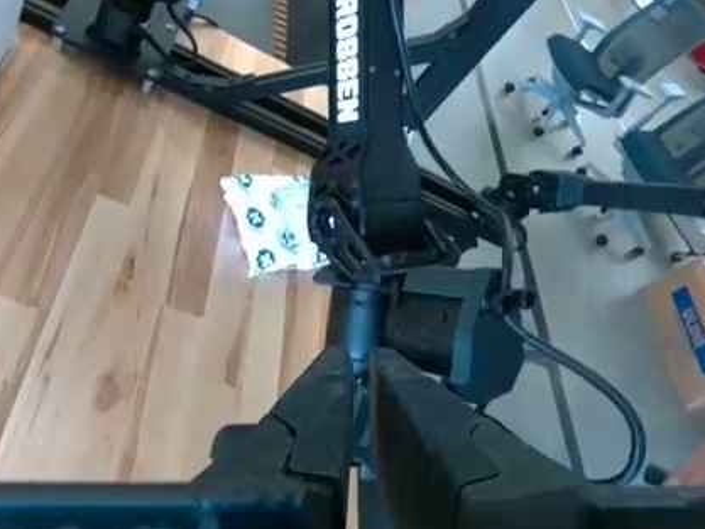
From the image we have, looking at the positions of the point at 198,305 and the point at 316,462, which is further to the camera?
the point at 198,305

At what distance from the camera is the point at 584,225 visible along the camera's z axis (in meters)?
3.345

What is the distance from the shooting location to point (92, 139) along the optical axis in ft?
1.888

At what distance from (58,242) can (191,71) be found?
1.080 feet

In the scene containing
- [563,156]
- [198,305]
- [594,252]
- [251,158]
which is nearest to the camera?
[198,305]

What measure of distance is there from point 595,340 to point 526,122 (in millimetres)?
1635

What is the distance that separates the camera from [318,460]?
0.211ft

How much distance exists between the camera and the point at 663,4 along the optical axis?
3.480 m

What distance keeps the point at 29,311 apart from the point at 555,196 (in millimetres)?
715

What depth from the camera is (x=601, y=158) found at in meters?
3.679

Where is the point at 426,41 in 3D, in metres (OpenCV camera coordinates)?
(0.086, -0.260, 0.652)

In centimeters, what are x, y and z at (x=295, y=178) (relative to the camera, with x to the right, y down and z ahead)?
(-6.8, -10.1, 64.4)

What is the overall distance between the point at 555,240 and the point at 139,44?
2751 millimetres

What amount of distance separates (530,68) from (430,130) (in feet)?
5.979

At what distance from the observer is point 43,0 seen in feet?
2.070

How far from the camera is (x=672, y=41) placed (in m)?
3.461

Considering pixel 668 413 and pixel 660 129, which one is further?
pixel 660 129

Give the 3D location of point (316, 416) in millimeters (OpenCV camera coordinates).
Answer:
(-5, 21, 74)

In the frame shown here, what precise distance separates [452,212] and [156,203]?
49.2cm

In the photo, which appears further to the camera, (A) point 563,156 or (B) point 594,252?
(A) point 563,156

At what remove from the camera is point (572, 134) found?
12.650ft

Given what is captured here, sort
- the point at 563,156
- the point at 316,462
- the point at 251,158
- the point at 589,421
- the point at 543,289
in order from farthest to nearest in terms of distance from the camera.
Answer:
the point at 563,156 > the point at 543,289 > the point at 589,421 > the point at 251,158 > the point at 316,462

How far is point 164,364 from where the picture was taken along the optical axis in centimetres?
48.6
